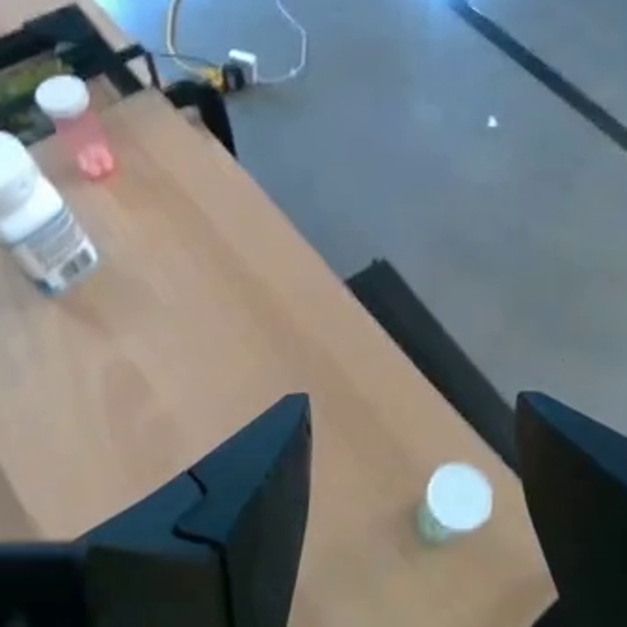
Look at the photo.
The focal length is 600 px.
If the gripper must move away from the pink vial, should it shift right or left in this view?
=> right
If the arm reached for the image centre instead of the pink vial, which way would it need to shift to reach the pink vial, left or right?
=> left
